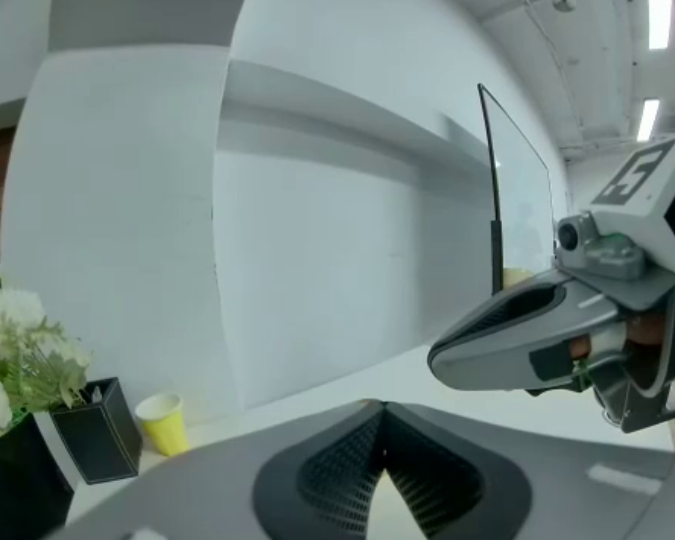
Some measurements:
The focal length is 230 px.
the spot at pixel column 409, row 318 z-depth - 85.4 centimeters
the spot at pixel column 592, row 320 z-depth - 5.9 centimeters
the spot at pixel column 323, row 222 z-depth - 67.6 centimeters
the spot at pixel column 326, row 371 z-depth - 67.3 centimeters
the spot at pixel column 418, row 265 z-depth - 88.2 centimeters
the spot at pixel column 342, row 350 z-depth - 70.3 centimeters
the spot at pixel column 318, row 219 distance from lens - 66.9 centimeters
